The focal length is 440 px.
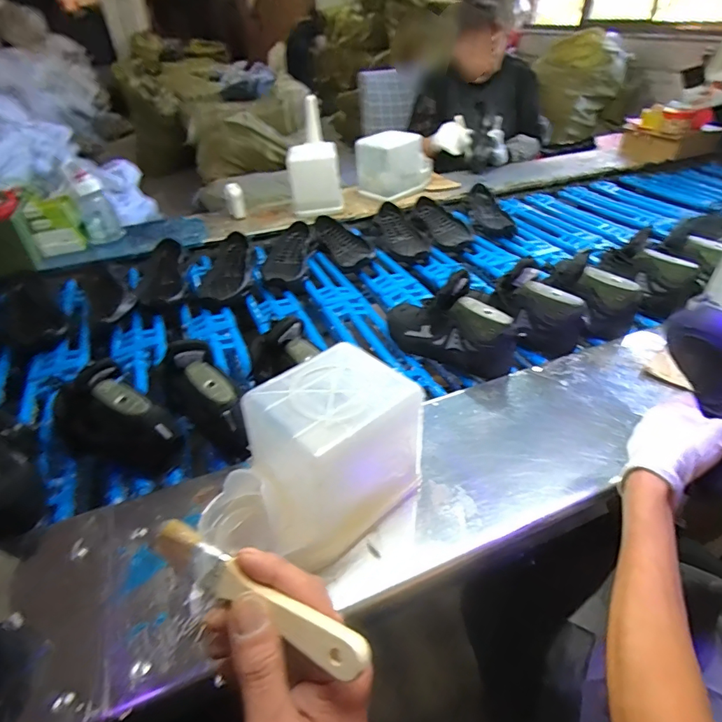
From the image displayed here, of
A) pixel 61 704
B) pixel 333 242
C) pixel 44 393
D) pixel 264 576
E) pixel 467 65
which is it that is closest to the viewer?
pixel 264 576

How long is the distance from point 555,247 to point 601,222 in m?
0.24

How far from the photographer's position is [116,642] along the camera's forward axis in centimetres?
41.7

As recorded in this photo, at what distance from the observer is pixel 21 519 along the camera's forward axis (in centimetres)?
51.4

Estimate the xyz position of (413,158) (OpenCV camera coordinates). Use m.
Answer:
(0.157, -0.605, 1.329)

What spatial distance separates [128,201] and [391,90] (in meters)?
1.57

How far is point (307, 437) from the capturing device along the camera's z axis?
41.2 centimetres

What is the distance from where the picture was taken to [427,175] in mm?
1411

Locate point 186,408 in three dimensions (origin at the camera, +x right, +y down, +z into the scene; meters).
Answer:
(-0.244, 0.066, 0.620)

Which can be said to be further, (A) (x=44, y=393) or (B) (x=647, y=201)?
(B) (x=647, y=201)

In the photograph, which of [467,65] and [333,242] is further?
[467,65]

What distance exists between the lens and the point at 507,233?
1.20 meters

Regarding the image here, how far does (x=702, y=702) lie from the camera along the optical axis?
0.33 m

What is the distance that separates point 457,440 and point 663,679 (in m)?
0.32

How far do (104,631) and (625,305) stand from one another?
873 millimetres

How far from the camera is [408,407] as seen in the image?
460 millimetres

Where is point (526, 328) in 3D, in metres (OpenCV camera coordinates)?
(0.287, -0.056, 0.772)

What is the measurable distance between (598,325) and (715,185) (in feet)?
4.05

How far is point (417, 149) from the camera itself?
52.05 inches

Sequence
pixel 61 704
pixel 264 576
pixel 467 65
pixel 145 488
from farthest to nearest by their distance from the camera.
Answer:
pixel 467 65
pixel 145 488
pixel 61 704
pixel 264 576

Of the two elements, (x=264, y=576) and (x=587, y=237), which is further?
(x=587, y=237)

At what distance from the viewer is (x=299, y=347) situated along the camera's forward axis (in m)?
0.65

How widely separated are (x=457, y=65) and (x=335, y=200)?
76.1cm
